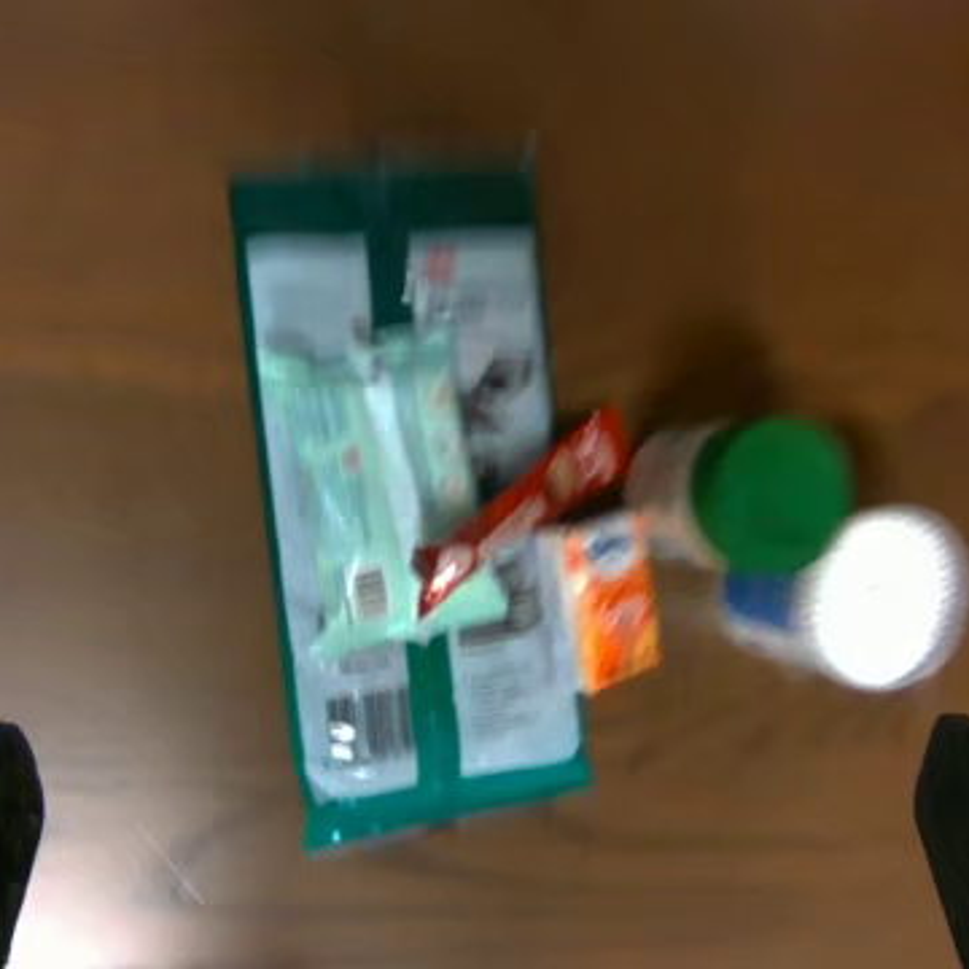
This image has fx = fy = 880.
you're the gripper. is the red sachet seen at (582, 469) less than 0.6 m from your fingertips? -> Yes.
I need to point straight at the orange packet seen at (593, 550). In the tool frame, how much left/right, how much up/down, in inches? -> Right 2.2 in and down 4.5 in.
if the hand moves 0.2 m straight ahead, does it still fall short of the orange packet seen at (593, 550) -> Yes.
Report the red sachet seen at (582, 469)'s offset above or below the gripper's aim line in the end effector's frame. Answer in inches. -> Down 3.7 in.
